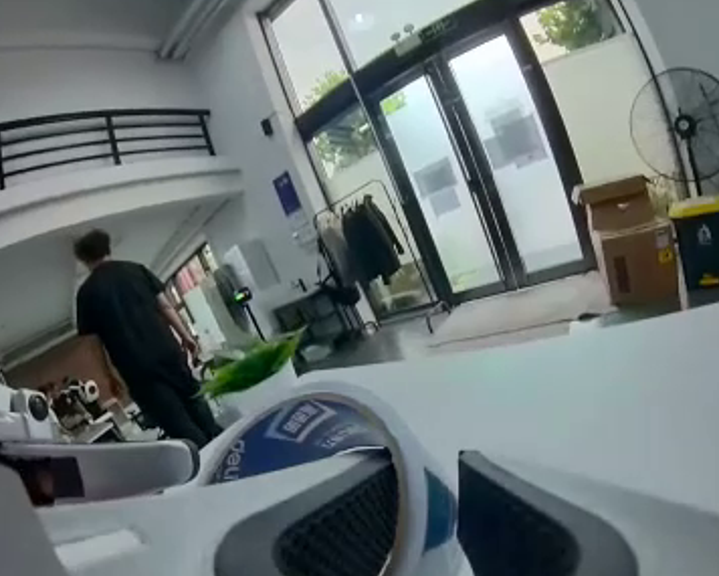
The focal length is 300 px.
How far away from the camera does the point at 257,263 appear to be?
393.7 centimetres

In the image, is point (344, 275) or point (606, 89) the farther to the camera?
point (344, 275)

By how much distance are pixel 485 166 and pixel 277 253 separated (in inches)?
105.01

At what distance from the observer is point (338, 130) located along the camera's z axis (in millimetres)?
3224

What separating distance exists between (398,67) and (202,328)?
5.510 m

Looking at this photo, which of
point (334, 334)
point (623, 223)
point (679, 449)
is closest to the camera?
point (679, 449)

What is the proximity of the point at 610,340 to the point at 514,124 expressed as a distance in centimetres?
265.3

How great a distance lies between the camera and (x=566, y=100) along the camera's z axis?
1.912m

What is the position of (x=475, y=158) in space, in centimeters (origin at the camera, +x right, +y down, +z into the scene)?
(100.5, -119.3, 251.7)

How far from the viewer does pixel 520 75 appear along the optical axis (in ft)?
6.764

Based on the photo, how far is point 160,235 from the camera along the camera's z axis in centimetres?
485.2

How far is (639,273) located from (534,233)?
3.670 ft

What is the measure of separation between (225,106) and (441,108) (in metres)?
2.848

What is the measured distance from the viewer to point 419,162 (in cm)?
284.3

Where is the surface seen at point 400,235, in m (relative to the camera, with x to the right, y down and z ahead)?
(0.412, -0.543, 3.102)

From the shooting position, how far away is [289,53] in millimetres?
3285

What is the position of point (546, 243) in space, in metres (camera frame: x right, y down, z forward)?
(1.651, -0.423, 2.388)

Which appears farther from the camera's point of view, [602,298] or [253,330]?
[253,330]

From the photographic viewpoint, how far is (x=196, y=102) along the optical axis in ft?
12.626

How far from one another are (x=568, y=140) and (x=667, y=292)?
1.462 meters

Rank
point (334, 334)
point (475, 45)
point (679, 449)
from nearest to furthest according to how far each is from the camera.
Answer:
1. point (679, 449)
2. point (475, 45)
3. point (334, 334)

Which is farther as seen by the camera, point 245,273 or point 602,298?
point 245,273

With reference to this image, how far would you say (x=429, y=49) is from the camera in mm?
2365
